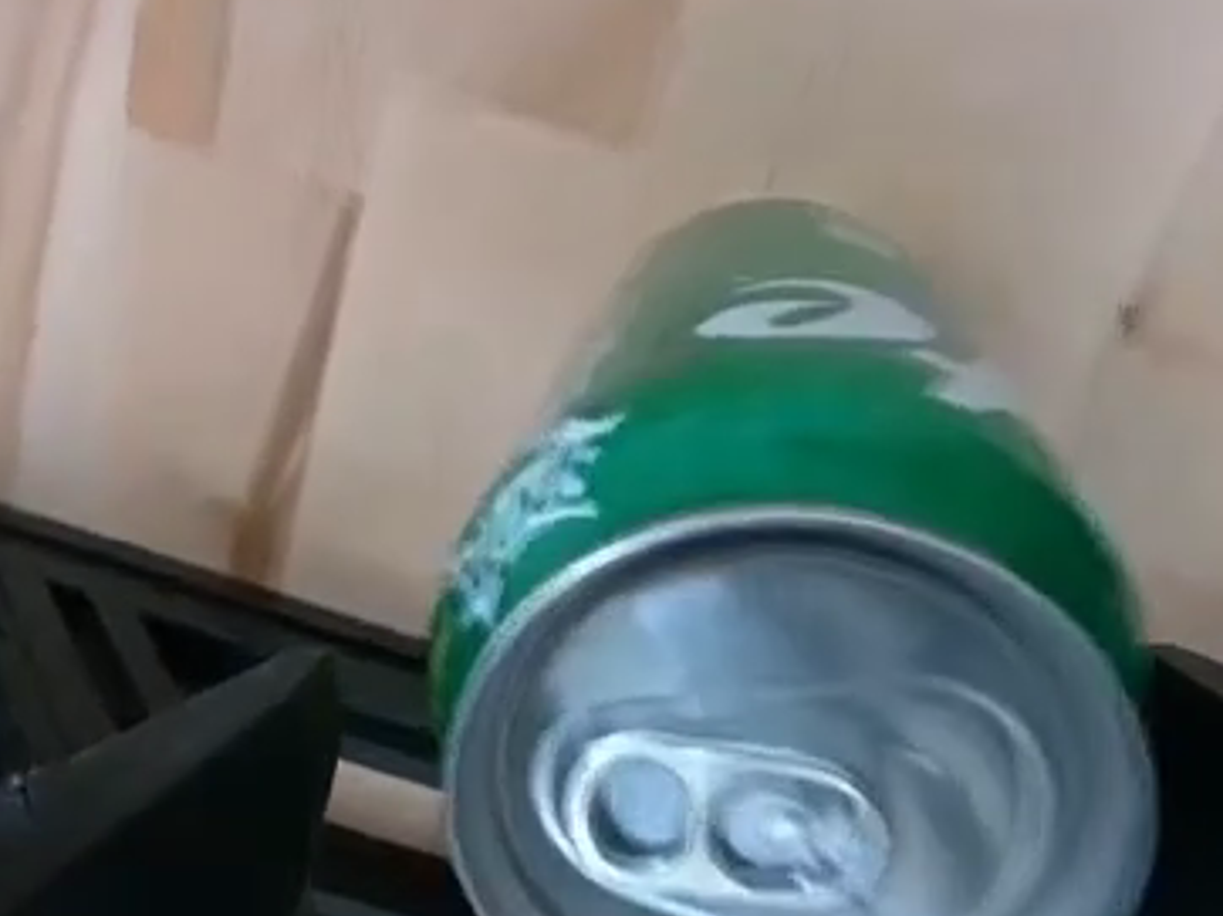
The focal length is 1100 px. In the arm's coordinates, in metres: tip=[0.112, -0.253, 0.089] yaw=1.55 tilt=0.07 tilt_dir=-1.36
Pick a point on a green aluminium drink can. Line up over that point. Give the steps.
Green aluminium drink can: pixel (788, 569)
Going straight down, the gripper lands at: (743, 700)
Gap right in the picture: about 0.002 m
Gap up in the picture: about 0.025 m
Picture right, in the arm's axes = (cos(yaw), sin(yaw)) = (cos(1.55), sin(1.55)) = (0.021, 1.000)
Picture up, in the arm's axes = (-sin(yaw), cos(yaw)) = (-1.000, 0.021)
Move = gap right * picture right + gap up * picture up = 0.002 * (0.021, 1.000) + 0.025 * (-1.000, 0.021) = (-0.025, 0.003) m
Target = tip + move = (0.112, -0.253) + (-0.025, 0.003) = (0.087, -0.250) m
Distance to move = sqrt((-0.025)^2 + 0.003^2) = 0.025 m
Lined up to begin with (within 0.02 m)? 0.025 >= 0.02, so no
